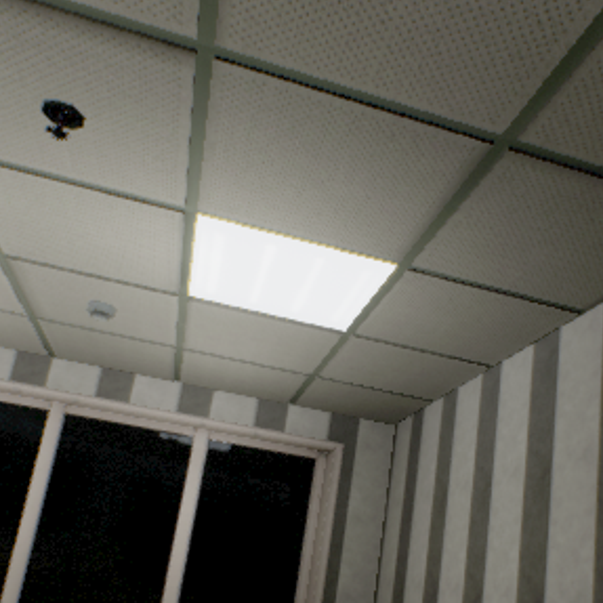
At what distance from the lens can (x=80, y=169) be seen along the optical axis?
9.71ft

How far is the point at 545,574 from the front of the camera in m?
3.07

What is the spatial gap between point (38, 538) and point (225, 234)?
353 cm

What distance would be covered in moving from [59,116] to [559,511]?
274 centimetres

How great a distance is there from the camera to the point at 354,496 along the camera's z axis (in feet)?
18.9

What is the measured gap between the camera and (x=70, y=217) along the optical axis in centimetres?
337

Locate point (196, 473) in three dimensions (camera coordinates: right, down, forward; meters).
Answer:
(-0.89, 1.52, 5.70)

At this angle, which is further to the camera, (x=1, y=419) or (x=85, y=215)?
(x=1, y=419)

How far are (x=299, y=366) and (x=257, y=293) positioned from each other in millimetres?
1226

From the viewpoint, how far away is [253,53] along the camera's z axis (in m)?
2.19

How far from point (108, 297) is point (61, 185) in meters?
1.23

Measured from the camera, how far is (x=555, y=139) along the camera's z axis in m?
2.27

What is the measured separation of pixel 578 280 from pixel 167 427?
387 cm

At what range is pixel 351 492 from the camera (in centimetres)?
577

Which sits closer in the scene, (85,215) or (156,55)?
(156,55)

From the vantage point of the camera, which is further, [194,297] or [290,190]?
[194,297]

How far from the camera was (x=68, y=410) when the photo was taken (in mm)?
5724

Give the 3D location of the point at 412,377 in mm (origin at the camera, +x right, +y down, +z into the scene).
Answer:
(802, 564, 4708)

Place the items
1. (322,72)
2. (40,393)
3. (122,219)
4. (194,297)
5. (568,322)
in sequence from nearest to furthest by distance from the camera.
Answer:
(322,72), (122,219), (568,322), (194,297), (40,393)

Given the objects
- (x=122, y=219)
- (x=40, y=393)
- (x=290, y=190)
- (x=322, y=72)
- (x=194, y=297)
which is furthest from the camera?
(x=40, y=393)

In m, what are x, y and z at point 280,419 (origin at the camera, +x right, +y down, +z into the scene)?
(-0.17, 1.08, 5.90)

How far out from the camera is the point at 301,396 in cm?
562

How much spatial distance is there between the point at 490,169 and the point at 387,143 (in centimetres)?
39
